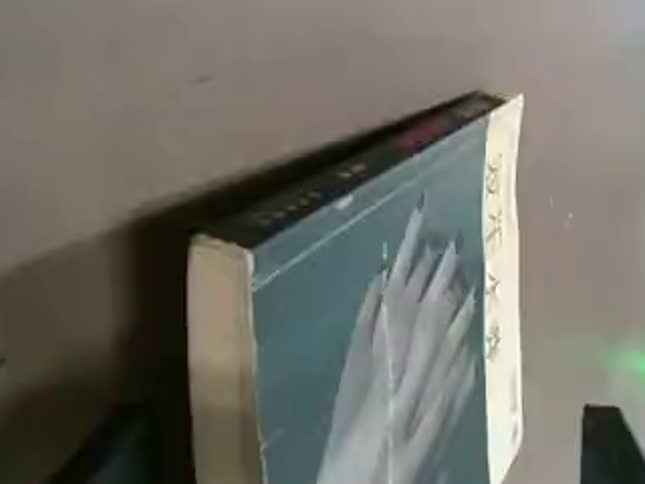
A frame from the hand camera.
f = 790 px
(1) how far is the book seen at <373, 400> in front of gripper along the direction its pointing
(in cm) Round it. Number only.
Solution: 4
